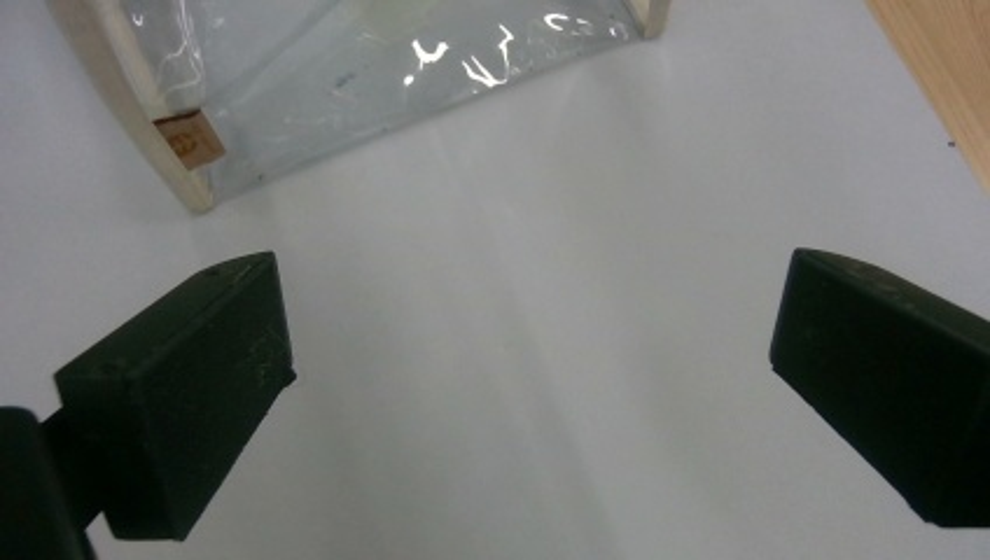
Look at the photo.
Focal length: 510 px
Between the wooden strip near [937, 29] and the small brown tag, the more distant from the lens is the wooden strip.
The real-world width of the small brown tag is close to 1.7 cm.
